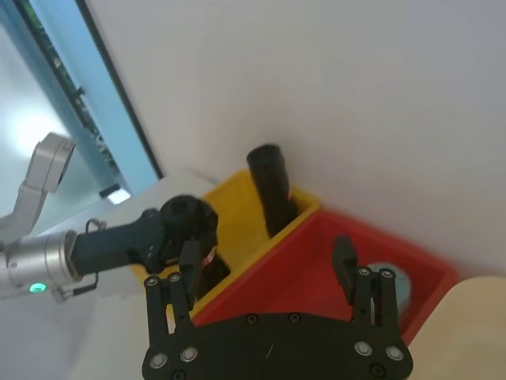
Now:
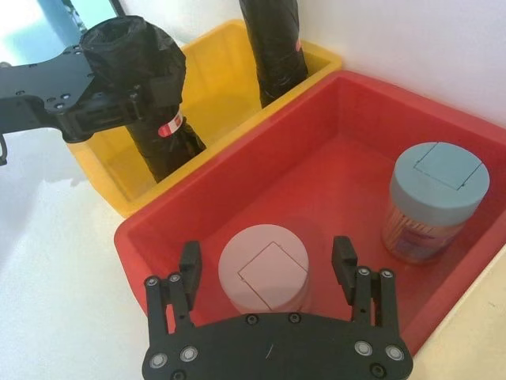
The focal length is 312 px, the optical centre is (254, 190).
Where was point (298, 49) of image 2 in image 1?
[289, 199]
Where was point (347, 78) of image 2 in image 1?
[324, 216]
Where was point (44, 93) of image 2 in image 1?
[138, 245]
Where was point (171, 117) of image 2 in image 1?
[209, 251]
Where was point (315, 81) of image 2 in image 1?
[303, 219]
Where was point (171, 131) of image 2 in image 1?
[209, 260]
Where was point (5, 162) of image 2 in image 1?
[95, 287]
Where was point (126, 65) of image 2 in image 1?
[186, 227]
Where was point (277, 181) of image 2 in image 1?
[282, 291]
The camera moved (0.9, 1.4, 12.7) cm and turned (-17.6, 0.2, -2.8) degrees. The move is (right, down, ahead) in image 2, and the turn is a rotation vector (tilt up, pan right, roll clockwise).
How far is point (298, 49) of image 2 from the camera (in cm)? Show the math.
In image 1: (289, 199)
Lens distortion: small
Corrected for the turn = (289, 199) rotated by (17.6, -0.2, 2.8) degrees = (291, 103)
Shift in y = 103 - 49 = 54 px
Pixels from centre = 103 - 190 = -87 px
Depth = (focal length · move down - pixels from centre · move ahead) / shift = (312 · 1.4 - (-87) · 12.7) / 54 = (436.8 - (-1104.9)) / 54 = 1541.7 / 54 = 28.6 cm
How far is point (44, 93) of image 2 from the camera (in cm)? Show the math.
In image 1: (138, 245)
Lens distortion: small
Corrected for the turn = (138, 245) rotated by (17.6, -0.2, 2.8) degrees = (137, 143)
Shift in x = 137 - 44 = 93 px
Pixels from centre = 137 - 254 = -117 px
Depth = (focal length · move right - pixels from centre · move ahead) / shift = (312 · 0.9 - (-117) · 12.7) / 93 = (280.8 - (-1485.9)) / 93 = 1766.7 / 93 = 19.0 cm
